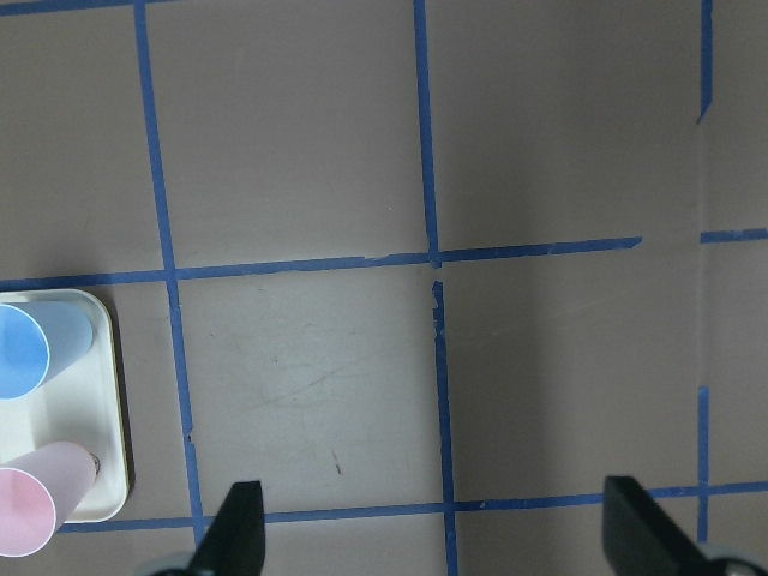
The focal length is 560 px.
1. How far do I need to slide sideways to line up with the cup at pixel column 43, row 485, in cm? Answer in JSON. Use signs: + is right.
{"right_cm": -28.8}
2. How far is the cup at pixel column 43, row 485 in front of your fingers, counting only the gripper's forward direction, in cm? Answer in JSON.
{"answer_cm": 26.6}
